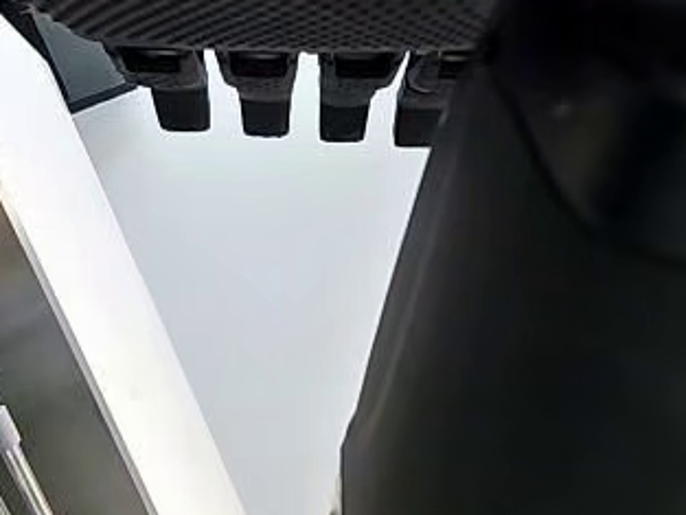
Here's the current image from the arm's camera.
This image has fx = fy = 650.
The z-distance from the camera to the surface at 163,53 is 11 centimetres.
In camera coordinates, the surface at 25,318 has a depth of 37 centimetres.
Along the camera's viewing axis, the surface at 529,99 is 5 centimetres out.
Straight-line distance, the surface at 450,60 to the surface at 305,33: 3 centimetres.
From the lens, the surface at 305,33 is about 8 centimetres away.
The estimated distance from the surface at 321,16 to the surface at 163,53 is 4 centimetres.
From the lens, the surface at 616,338 is about 5 centimetres away.
